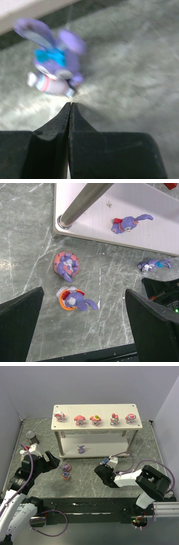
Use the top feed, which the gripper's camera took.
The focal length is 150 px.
The gripper tips — how far from the blue-bowed purple toy seen at 55,70 (inches)? Use a full sentence.
Measured at the fingertips, my distance to the blue-bowed purple toy seen at 55,70 is 2.0 inches.
